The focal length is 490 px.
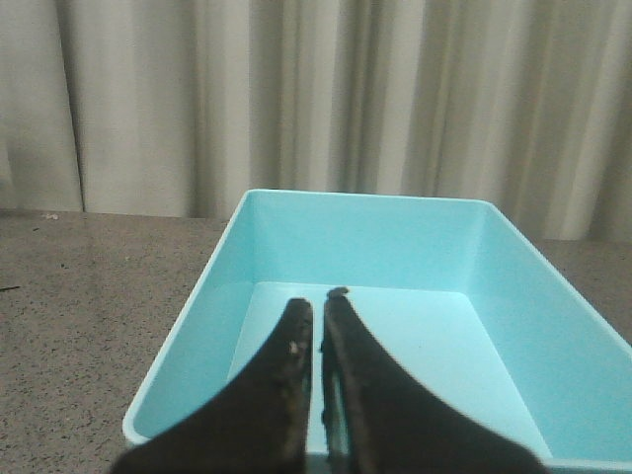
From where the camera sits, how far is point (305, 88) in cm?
64.2

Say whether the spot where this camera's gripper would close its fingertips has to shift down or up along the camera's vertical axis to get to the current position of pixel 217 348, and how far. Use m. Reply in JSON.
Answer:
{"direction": "down", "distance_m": 0.056}

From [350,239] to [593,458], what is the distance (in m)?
0.27

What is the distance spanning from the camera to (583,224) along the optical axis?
67.4 centimetres

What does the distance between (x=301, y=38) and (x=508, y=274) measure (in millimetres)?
397

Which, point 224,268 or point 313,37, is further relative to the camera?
point 313,37

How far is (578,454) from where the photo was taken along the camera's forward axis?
0.28 m

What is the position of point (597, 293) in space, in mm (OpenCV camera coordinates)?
(308, 84, 538)

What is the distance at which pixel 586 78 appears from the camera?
24.27 inches

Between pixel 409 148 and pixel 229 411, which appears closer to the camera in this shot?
pixel 229 411

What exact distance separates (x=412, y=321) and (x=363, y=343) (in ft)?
1.23

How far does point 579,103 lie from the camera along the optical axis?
0.63m

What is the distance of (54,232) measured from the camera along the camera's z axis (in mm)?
610

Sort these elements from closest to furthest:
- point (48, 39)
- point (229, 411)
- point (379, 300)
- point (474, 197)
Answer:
point (229, 411) → point (379, 300) → point (48, 39) → point (474, 197)

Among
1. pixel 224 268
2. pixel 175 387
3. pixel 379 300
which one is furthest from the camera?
pixel 379 300

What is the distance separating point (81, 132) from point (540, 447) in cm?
61.1

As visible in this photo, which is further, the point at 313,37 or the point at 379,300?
the point at 313,37

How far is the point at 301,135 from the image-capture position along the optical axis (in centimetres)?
66.6

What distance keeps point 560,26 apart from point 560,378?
1.547 ft

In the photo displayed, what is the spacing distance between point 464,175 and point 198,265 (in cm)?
38.0

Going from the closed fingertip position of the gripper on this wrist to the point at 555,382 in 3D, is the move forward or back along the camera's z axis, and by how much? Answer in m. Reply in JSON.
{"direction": "forward", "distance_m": 0.197}

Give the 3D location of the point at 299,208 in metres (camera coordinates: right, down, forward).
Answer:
(-0.017, -0.008, 0.475)

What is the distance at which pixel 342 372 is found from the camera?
0.08 metres

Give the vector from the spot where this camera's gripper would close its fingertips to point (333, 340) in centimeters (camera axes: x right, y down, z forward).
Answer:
(0.3, -1.0, -2.5)

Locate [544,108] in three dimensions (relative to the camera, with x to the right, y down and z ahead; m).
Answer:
(0.300, -0.144, 0.646)

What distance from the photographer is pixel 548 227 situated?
691 mm

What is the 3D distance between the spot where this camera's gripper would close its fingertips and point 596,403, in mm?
227
